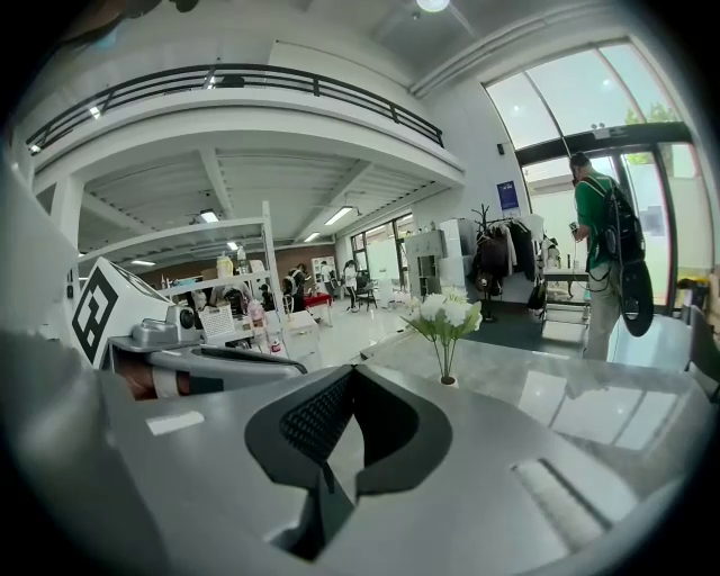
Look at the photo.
the spot at pixel [294, 156] z distance from camera	1.86 metres
measured depth of the spot at pixel [215, 230]	1.07 metres
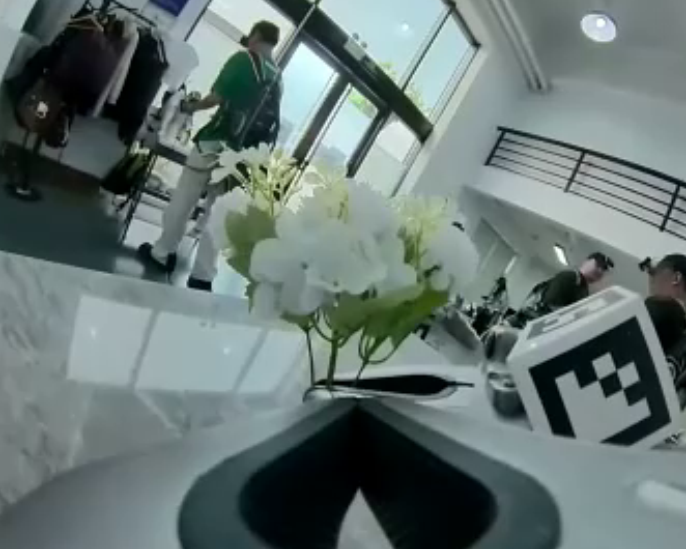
the spot at pixel [88, 193] z distance from camera	2.29 metres
measured depth of the spot at pixel [386, 158]	4.45 metres
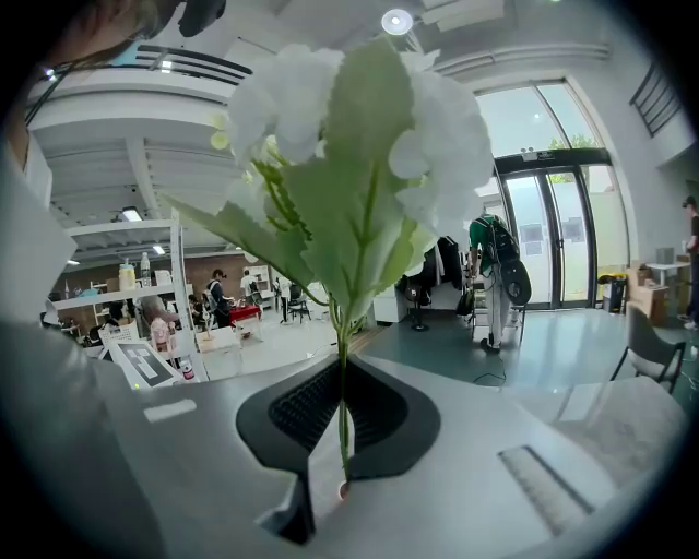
the spot at pixel [316, 351] z distance from camera	2.76 metres
measured depth of the spot at pixel [211, 159]	1.42 metres
